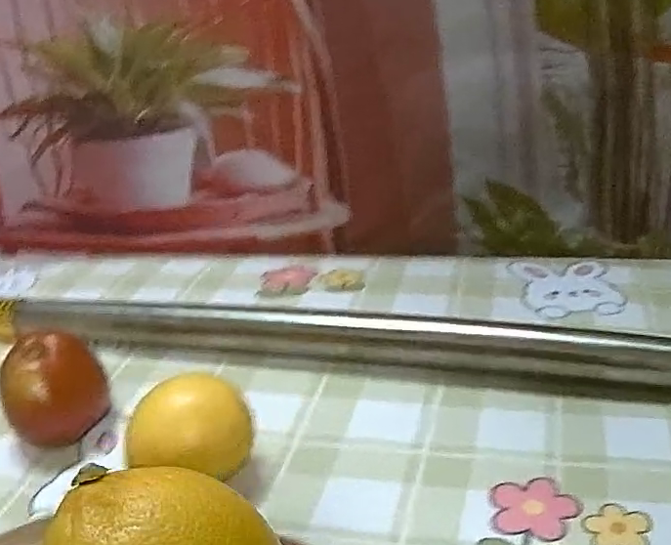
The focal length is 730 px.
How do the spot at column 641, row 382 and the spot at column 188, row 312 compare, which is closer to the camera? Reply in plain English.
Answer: Comparing how far the spot at column 641, row 382 and the spot at column 188, row 312 are from the camera, the nearer is the spot at column 641, row 382.
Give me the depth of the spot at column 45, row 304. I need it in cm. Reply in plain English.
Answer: From where the picture was taken, the spot at column 45, row 304 is about 48.3 centimetres away.
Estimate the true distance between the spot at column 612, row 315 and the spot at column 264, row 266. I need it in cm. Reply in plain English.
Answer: The spot at column 264, row 266 lies at a distance from the spot at column 612, row 315 of about 26.3 centimetres.
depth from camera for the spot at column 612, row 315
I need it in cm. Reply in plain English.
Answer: The spot at column 612, row 315 has a depth from the camera of 44.4 centimetres.
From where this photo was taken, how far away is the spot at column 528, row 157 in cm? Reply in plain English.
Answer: From the viewpoint of this photo, the spot at column 528, row 157 is 70.0 centimetres away.
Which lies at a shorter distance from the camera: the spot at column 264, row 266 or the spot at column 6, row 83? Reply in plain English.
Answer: Between the spot at column 264, row 266 and the spot at column 6, row 83, the one that comes first in depth is the spot at column 264, row 266.
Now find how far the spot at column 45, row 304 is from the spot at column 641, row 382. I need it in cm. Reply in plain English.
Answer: The estimated distance from the spot at column 45, row 304 to the spot at column 641, row 382 is 38.7 centimetres.
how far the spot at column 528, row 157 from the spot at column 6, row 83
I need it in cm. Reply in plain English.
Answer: From the spot at column 528, row 157 to the spot at column 6, row 83 it is 55.6 centimetres.
